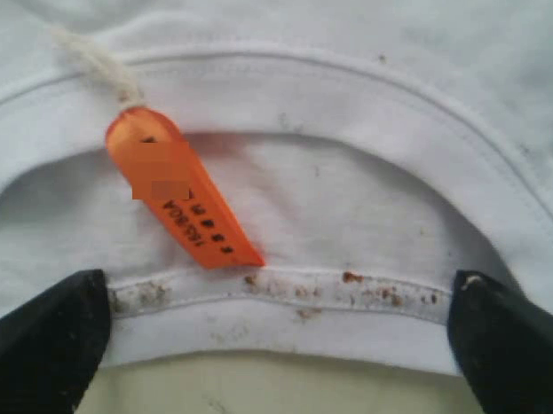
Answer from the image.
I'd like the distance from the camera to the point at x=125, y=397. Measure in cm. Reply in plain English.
Looking through the camera, the point at x=125, y=397 is about 14.4 centimetres away.
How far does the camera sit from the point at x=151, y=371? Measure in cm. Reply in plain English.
From the lens, the point at x=151, y=371 is about 14.0 centimetres away.
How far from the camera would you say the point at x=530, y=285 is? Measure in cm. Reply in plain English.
The point at x=530, y=285 appears at a camera distance of 11.8 centimetres.
